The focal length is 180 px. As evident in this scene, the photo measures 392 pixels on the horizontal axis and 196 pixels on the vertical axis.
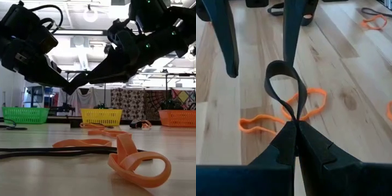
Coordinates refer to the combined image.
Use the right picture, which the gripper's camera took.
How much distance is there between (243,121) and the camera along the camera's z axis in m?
0.217

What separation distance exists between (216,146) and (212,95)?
84mm

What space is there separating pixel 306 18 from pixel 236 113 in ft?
0.919

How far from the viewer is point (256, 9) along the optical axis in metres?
0.449

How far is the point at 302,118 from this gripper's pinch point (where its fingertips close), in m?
0.120

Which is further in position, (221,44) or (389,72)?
(389,72)

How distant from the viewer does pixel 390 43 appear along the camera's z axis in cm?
37.7

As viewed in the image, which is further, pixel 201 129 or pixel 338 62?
pixel 338 62

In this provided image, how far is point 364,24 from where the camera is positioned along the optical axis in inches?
16.86

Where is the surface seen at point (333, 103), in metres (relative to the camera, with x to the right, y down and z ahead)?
(0.055, 0.008, 0.253)

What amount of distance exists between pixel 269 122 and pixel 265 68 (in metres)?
0.109

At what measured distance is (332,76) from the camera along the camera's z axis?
294 mm

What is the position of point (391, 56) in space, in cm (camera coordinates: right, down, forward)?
(18.3, -7.8, 34.4)

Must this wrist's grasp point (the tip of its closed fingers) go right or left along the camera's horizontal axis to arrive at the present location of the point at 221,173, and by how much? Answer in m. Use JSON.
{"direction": "left", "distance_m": 0.016}

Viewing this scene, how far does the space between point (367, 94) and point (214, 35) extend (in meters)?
0.312

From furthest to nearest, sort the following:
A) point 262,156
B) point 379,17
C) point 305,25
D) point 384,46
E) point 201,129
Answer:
point 379,17 → point 305,25 → point 384,46 → point 201,129 → point 262,156

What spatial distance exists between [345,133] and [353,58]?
0.542 ft

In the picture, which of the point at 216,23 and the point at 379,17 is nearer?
the point at 216,23

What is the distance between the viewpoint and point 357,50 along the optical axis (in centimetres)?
35.0

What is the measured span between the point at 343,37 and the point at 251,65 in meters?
0.209

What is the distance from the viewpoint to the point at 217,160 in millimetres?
184

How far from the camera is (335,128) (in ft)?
0.739

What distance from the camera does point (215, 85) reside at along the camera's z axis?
0.848ft

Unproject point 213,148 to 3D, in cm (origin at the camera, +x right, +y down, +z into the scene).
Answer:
(-9.1, 5.8, 19.2)

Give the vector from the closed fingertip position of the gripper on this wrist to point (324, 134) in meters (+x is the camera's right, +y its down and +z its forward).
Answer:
(0.035, 0.025, 0.108)

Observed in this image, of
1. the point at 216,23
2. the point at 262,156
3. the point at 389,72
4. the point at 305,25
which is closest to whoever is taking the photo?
the point at 262,156

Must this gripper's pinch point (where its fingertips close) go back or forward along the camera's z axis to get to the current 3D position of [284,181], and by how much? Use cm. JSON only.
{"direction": "back", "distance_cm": 7.5}
